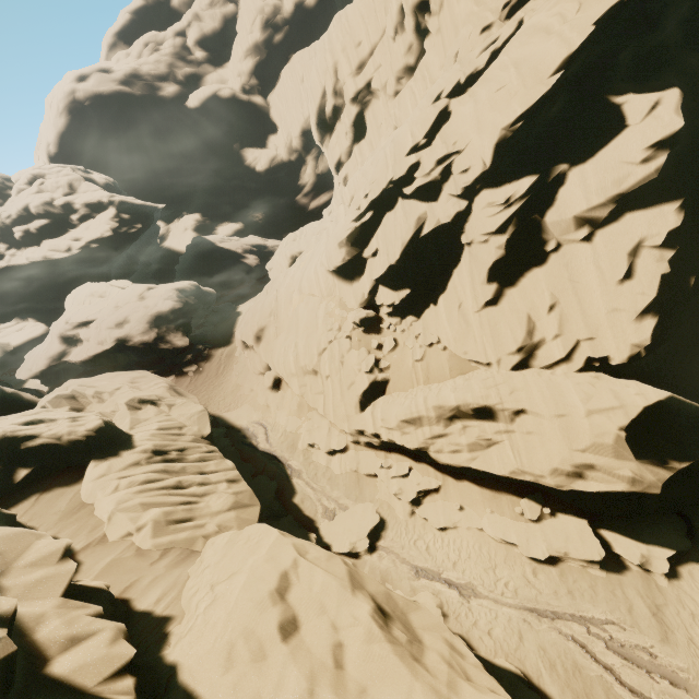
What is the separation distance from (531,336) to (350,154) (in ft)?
109

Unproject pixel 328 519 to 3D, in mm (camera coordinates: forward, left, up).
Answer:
(16031, 977, -7790)

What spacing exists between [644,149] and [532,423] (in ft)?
31.2

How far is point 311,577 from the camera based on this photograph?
9.34 meters

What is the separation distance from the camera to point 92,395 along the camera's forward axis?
1855 centimetres

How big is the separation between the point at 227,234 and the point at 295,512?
74.5 m

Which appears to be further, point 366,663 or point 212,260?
point 212,260

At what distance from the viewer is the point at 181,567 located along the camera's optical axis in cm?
1020

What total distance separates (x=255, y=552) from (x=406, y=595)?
597 cm

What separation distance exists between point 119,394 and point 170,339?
47.0ft

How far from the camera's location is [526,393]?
1349 centimetres

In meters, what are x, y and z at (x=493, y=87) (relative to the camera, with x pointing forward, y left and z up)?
(13.47, -5.53, 10.08)

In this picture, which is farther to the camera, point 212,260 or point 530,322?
point 212,260

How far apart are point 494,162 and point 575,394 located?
934 centimetres

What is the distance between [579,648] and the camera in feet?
33.6

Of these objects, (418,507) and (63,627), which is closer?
(63,627)

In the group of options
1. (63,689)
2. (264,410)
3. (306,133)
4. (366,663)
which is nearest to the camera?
(63,689)

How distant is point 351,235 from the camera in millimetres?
20438

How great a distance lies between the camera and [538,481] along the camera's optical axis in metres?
13.0

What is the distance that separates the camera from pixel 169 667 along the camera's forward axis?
23.2 ft

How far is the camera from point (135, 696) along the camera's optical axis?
19.8 ft

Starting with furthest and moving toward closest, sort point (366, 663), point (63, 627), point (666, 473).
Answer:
point (666, 473) → point (366, 663) → point (63, 627)

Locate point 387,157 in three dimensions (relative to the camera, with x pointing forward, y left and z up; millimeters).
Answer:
(18922, -2040, 10377)
